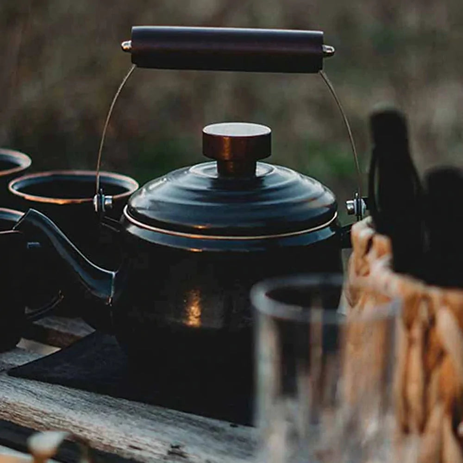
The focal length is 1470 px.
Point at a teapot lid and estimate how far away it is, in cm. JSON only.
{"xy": [233, 190], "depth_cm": 96.4}
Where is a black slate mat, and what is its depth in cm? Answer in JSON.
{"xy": [145, 379], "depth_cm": 99.7}
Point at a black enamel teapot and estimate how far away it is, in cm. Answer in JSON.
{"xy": [206, 217], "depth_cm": 94.6}
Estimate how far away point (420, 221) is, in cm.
79.3
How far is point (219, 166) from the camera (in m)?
0.99
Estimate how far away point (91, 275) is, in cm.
100.9
